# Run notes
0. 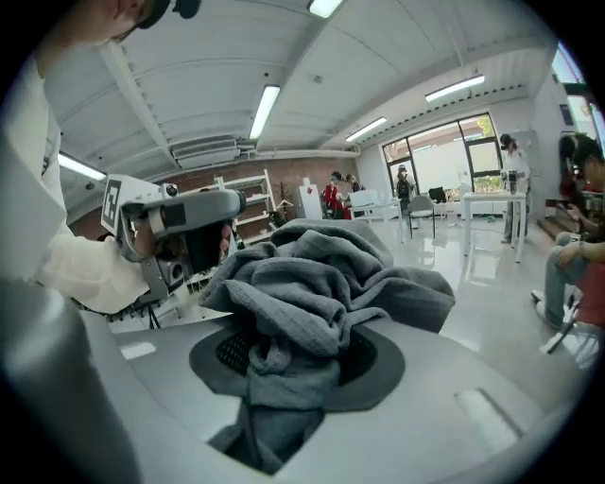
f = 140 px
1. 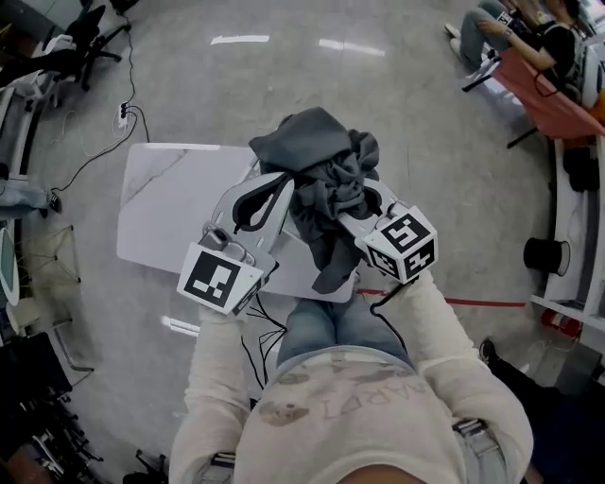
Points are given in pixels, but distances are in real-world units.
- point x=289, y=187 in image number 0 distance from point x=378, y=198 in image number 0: 2.52 m
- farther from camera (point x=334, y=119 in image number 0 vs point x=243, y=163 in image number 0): point x=243, y=163 in image number 0
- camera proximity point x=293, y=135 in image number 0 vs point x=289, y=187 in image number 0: point x=293, y=135 in image number 0
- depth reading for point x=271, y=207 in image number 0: 3.48 m
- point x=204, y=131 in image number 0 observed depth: 2.07 m
